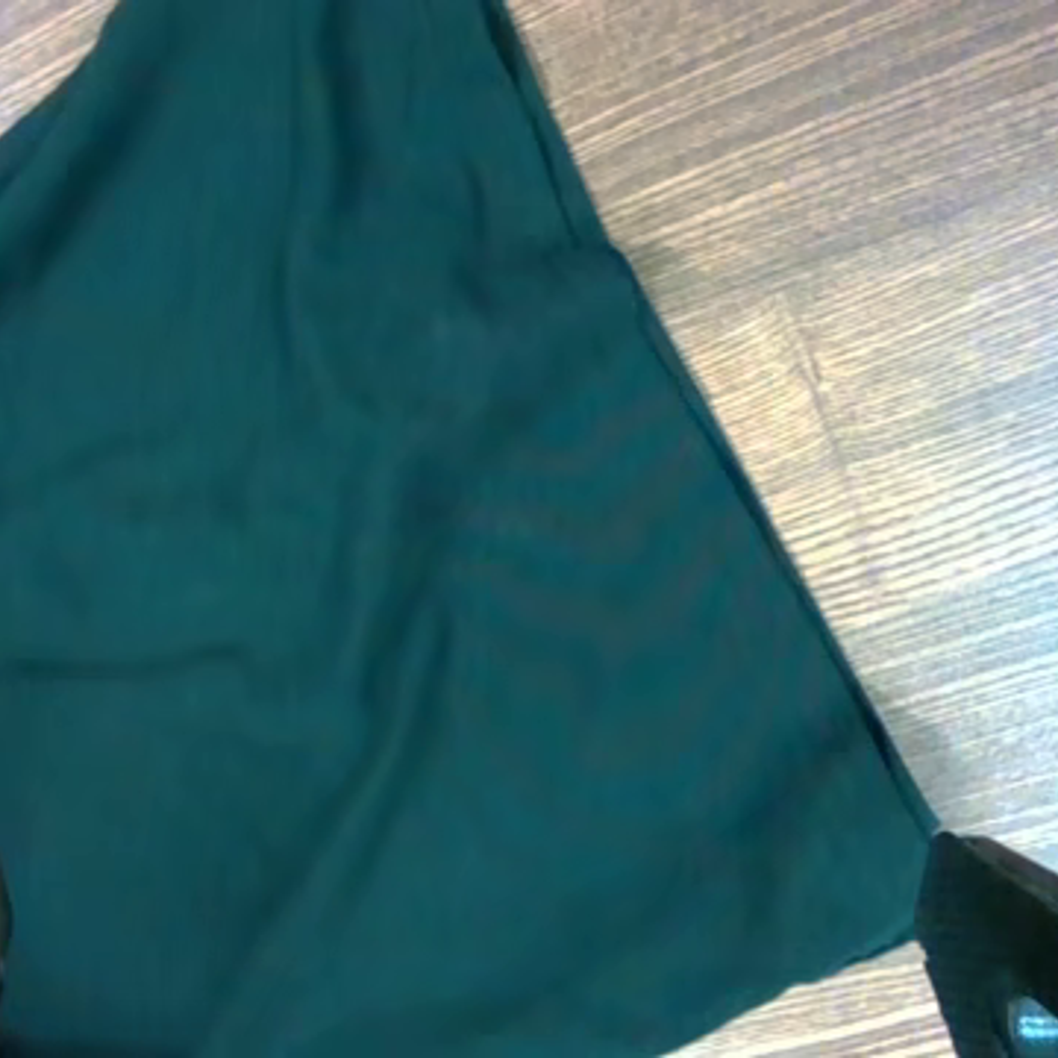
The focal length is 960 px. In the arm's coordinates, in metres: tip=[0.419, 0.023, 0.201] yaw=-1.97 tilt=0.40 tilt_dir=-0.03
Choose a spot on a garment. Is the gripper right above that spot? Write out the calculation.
Garment: at (186, 539)
Where the gripper would land: (584, 601)
Gap right in the picture ≈ -0.134 m
Gap up in the picture ≈ 0.016 m
Picture right, in the arm's axes = (cos(yaw), sin(yaw)) = (cos(-1.97), sin(-1.97)) = (-0.389, -0.921)
Picture up, in the arm's axes = (-sin(yaw), cos(yaw)) = (0.921, -0.389)
Move = gap right * picture right + gap up * picture up = -0.134 * (-0.389, -0.921) + 0.016 * (0.921, -0.389) = (0.067, 0.117) m
Target = tip + move = (0.419, 0.023) + (0.067, 0.117) = (0.486, 0.140) m
Distance to move = sqrt(0.067^2 + 0.117^2) = 0.135 m
Lined up (within 0.02 m)? 0.135 >= 0.02, so no
